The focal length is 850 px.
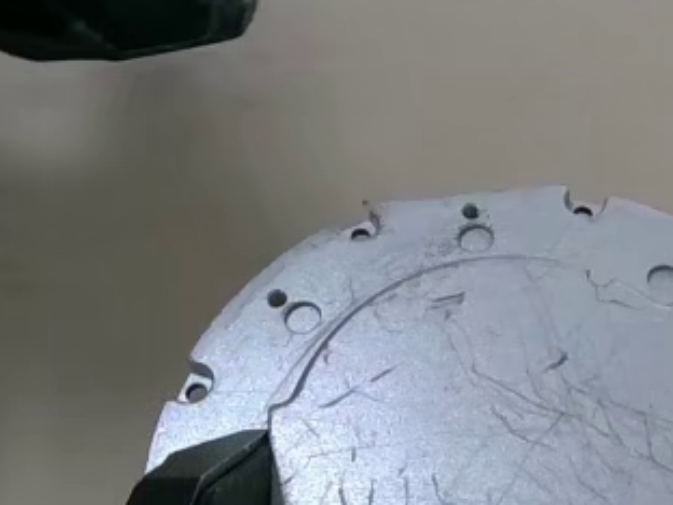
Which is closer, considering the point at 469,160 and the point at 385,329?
the point at 385,329

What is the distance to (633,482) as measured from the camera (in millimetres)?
88

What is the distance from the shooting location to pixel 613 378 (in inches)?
3.76

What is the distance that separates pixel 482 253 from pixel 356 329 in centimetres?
1.9

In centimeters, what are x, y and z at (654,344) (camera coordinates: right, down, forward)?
(3.8, 1.1, 9.8)

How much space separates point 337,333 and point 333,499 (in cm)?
2.1

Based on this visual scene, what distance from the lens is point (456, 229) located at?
111mm

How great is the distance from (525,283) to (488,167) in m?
0.054

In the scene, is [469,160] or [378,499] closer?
[378,499]

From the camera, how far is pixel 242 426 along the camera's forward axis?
0.100m

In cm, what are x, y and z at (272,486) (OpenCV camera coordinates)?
(-0.7, 2.6, 9.4)

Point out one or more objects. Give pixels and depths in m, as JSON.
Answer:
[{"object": "scratched metal lid", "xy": [520, 467], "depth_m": 0.091}]

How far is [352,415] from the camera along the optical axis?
0.098 meters

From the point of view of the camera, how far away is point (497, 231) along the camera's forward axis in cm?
11.0

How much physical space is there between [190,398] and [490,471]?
0.127ft

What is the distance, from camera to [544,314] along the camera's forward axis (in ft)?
0.333

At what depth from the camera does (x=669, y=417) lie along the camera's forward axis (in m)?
0.092
